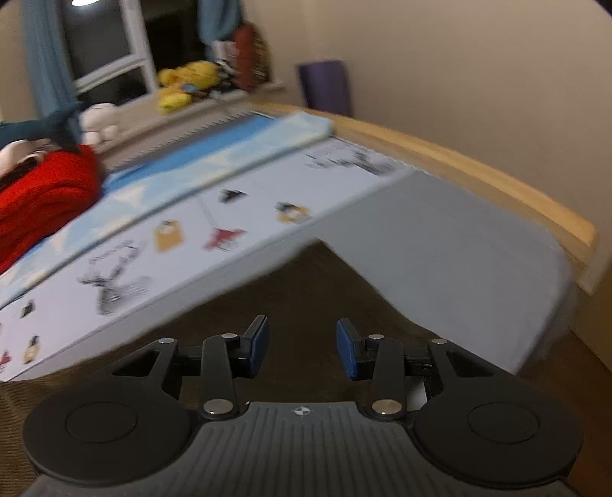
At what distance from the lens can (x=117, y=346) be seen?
0.351m

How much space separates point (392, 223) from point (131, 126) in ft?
4.522

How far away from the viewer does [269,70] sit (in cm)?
125.8

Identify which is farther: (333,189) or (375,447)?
(333,189)

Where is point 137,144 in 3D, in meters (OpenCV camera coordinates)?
(-0.811, -0.557, 1.160)

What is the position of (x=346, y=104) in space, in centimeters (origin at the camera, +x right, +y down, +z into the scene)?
(21.3, -74.2, 123.3)

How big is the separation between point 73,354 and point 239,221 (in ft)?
1.324

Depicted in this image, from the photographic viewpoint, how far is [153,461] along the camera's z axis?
3.7cm

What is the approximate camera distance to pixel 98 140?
107.1 cm

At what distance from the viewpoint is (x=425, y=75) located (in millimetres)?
817

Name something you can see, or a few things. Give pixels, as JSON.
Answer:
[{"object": "red blanket", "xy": [42, 203]}]

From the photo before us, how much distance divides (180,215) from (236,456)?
0.653 metres

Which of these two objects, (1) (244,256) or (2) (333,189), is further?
(2) (333,189)

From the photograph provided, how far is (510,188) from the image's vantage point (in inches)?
16.60

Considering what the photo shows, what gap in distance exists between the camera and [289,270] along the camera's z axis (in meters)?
0.395

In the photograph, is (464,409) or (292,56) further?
(292,56)

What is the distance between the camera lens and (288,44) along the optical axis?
1.201m

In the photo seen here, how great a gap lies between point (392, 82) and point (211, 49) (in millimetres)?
1254
